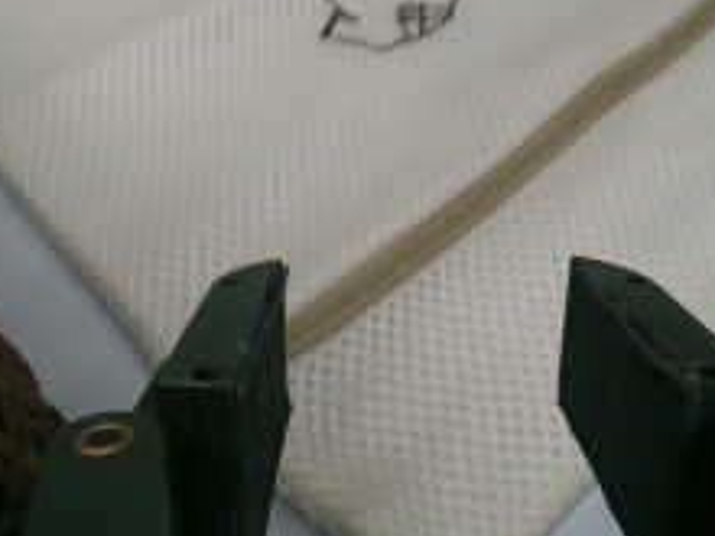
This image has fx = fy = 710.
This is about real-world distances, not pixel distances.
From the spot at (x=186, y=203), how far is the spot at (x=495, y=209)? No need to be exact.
About 9 cm.

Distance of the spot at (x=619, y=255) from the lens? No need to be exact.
It's about 19 cm away.

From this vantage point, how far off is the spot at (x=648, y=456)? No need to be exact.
8 cm, roughly.

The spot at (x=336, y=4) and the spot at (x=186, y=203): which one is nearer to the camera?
It's the spot at (x=186, y=203).

